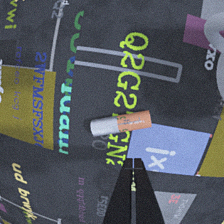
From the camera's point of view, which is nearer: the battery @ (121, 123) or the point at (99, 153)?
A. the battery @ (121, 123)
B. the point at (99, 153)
A
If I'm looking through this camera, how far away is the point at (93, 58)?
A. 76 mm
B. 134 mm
B
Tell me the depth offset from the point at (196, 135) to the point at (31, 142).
30 mm
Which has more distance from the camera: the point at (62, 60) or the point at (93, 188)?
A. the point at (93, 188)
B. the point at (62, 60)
A
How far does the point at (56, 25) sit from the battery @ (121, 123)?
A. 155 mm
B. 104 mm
B
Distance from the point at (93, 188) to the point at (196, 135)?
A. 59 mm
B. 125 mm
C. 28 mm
B
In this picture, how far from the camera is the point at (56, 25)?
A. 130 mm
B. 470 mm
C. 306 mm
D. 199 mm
A
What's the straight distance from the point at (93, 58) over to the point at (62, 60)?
29 mm
